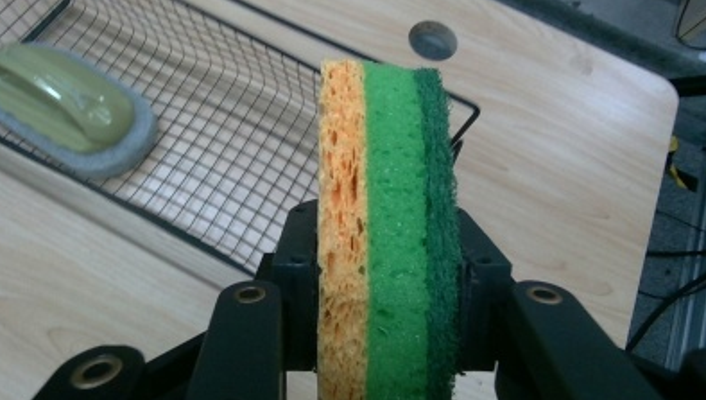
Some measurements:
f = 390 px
How far from the camera would you say the surface at (x=343, y=357) is? A rough figure will do.
0.07m.
Tell me the distance between the camera and the surface at (x=149, y=69). A rough figure will do.
0.34m.
Find the depth of the surface at (x=76, y=225). A rough figure will do.
0.29m.
which of the surface at (x=384, y=162) and the surface at (x=633, y=320) does the camera see from farther away
The surface at (x=633, y=320).
